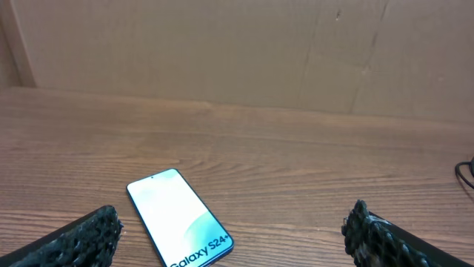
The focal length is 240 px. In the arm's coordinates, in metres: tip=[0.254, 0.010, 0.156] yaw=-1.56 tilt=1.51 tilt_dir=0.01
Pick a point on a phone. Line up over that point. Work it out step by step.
Phone: at (193, 241)
Where the gripper would land: below the picture
Offset right in the picture ≈ -0.032 m
Offset up in the picture ≈ 0.103 m
Picture right, in the arm's axes = (cos(yaw), sin(yaw)) = (cos(-1.56), sin(-1.56)) = (0.011, -1.000)
Picture up, in the arm's axes = (-sin(yaw), cos(yaw)) = (1.000, 0.011)
Move = offset right × picture right + offset up × picture up = -0.032 × (0.011, -1.000) + 0.103 × (1.000, 0.011) = (0.103, 0.033) m
Goal = tip + move = (0.254, 0.010) + (0.103, 0.033) = (0.357, 0.043) m
Length of the move = √(0.103² + 0.033²) = 0.108 m
Lined up to begin with (within 0.02 m)? 0.108 ≥ 0.02, so no
